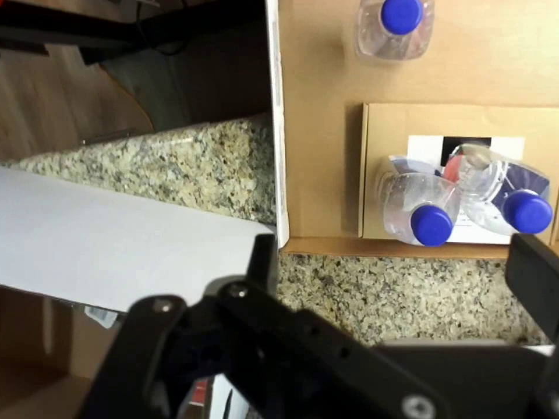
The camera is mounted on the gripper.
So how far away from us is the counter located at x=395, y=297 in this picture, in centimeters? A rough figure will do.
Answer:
About 57 centimetres.
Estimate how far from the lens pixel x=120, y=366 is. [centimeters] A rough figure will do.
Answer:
About 9 centimetres.
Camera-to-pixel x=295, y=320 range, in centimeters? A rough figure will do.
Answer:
About 10 centimetres.
